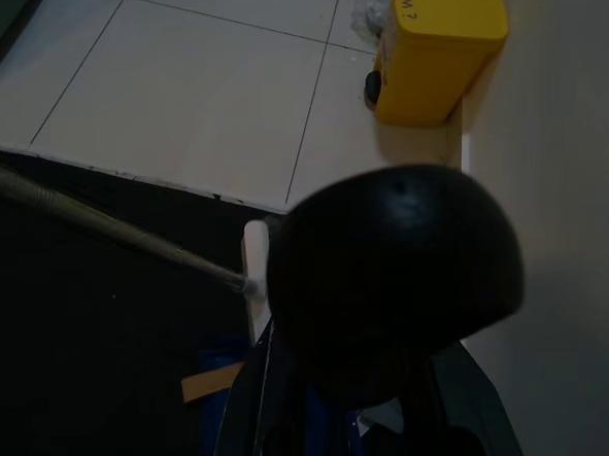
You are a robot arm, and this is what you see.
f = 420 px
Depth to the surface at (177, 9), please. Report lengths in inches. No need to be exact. 41
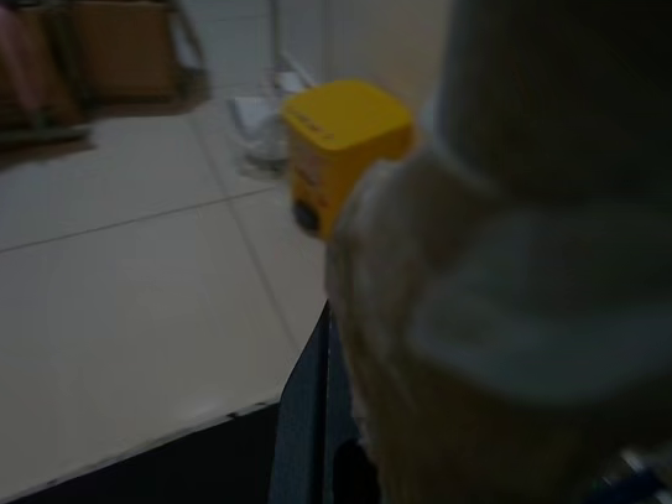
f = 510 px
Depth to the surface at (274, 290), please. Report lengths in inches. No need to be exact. 38
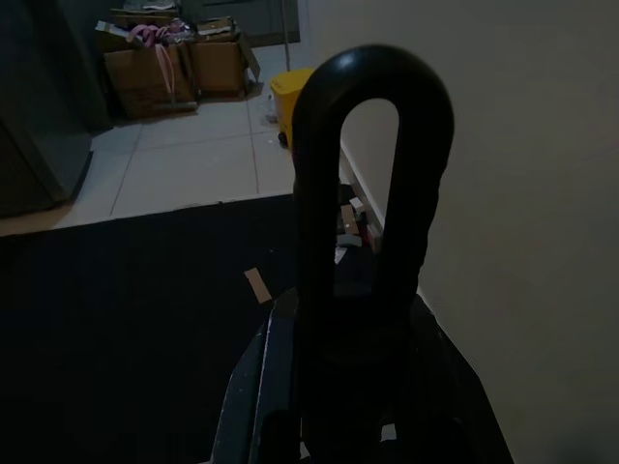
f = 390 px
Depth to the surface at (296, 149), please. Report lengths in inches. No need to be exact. 3
